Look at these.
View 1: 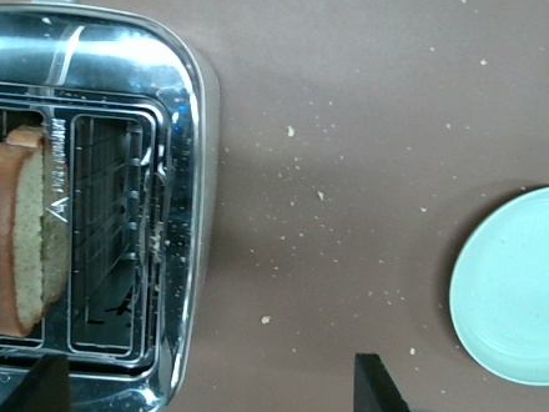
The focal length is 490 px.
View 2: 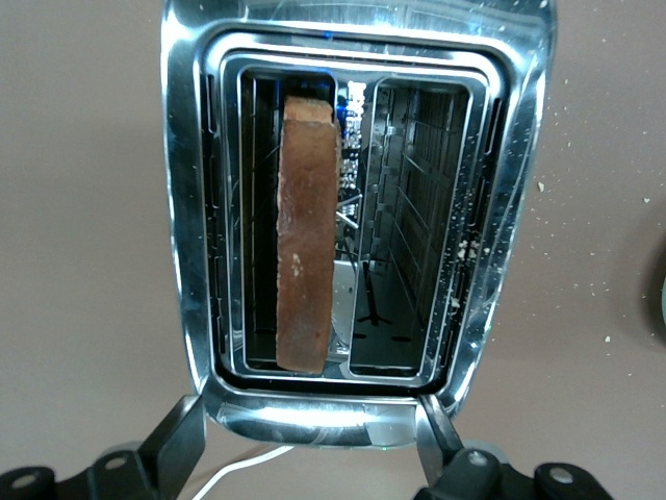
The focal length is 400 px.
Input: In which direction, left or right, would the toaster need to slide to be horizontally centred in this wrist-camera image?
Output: Left.
